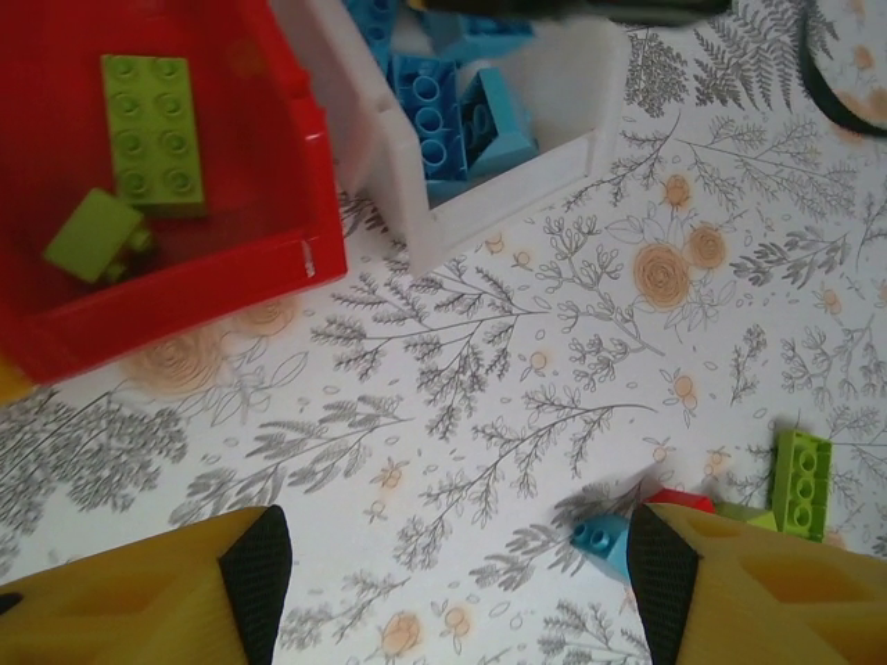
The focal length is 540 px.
### Which sideways move, left or right, gets the gripper away from the blue brick at 501,142?
Left

### is the blue brick at 501,142 left or right of the lime green brick at 153,128 in this picture?
Right

### Looking at the picture, are the fingertips to the right or to the left of the red open-topped plastic bin at 266,241?
Right

### Which vertical image direction gets the gripper lined up with the blue brick at 501,142?
Up

### is the lime green brick at 153,128 down or up from the red open-topped plastic bin at 266,241 in the frame
Up

